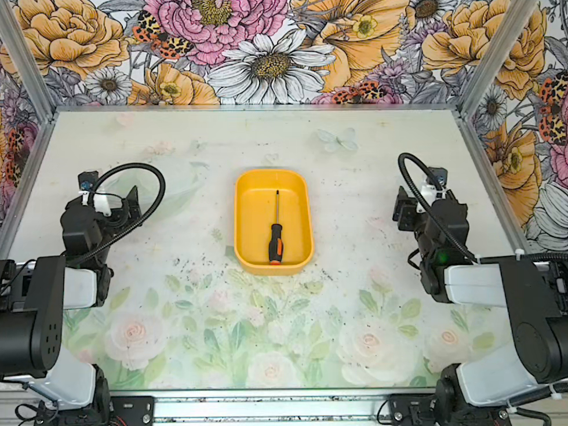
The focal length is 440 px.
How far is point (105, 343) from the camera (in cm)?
83.7
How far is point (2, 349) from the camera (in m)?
0.452
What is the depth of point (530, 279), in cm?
49.8
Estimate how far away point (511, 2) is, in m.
1.029
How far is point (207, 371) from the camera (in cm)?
81.0
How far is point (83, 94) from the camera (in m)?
1.250
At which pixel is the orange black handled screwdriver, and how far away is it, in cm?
(276, 246), 93.1 cm
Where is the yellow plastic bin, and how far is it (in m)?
(254, 189), 1.035 m
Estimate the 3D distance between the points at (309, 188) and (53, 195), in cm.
62.1
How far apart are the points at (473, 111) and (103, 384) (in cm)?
114.9
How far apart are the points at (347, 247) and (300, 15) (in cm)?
55.4
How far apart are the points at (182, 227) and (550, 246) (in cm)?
80.7
